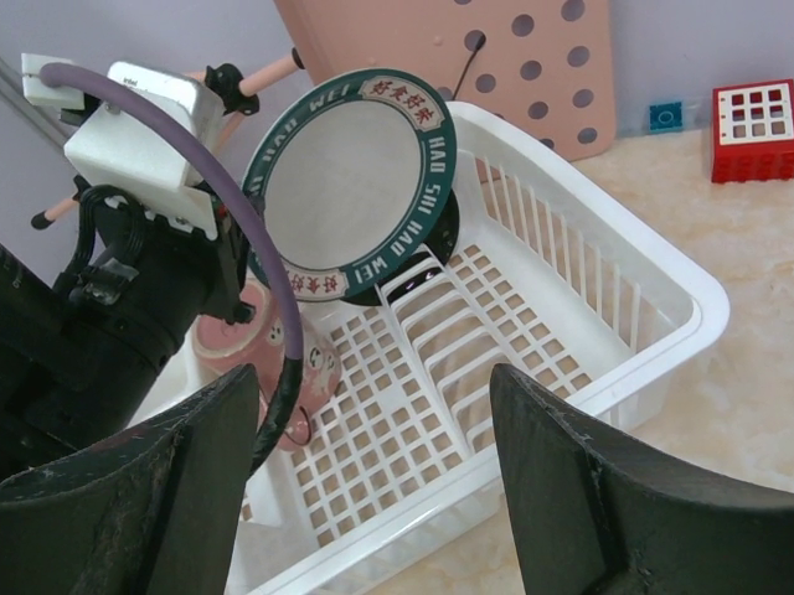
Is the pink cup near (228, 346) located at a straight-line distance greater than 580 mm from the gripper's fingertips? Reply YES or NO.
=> NO.
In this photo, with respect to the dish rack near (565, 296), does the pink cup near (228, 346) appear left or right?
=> Left.
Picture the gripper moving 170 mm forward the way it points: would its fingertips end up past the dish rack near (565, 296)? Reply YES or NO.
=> NO.
